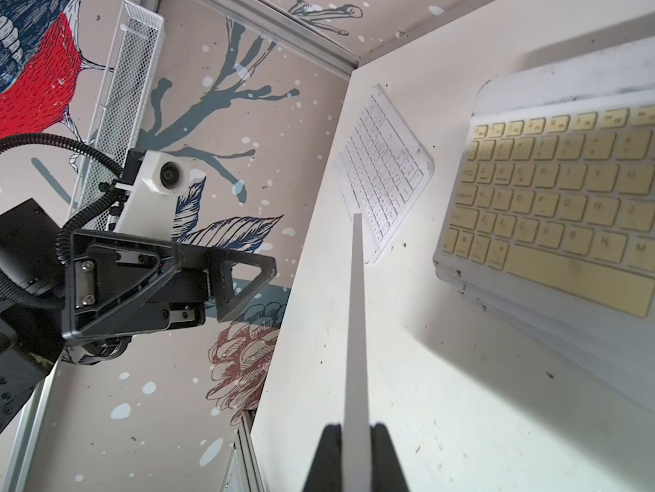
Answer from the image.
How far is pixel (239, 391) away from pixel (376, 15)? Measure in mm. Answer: Straight line: 732mm.
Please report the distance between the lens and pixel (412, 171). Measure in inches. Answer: About 16.7in from the camera.
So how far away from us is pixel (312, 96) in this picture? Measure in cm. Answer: It's about 73.4cm away.
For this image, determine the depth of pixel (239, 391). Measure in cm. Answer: Estimated at 80.9cm.
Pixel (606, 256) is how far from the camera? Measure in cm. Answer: Around 17.9cm.
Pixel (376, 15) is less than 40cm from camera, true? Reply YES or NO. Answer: NO
